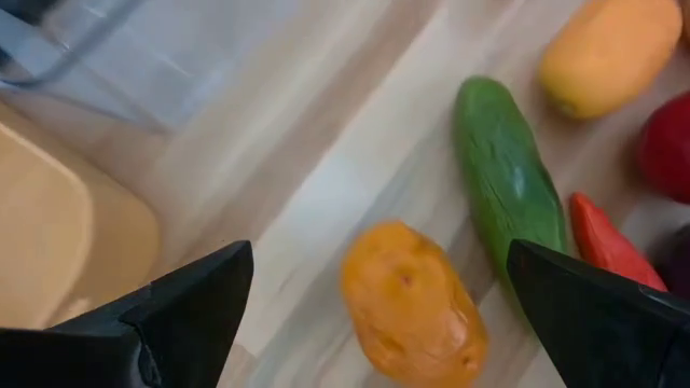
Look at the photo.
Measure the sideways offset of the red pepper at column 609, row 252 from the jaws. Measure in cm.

right by 13.5 centimeters

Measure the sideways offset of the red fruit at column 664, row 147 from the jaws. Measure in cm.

right by 15.2 centimeters

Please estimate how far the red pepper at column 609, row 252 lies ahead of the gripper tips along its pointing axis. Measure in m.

approximately 0.075 meters

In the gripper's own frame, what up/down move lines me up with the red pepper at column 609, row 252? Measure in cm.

down by 3.9 centimeters

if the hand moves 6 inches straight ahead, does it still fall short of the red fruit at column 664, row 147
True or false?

false

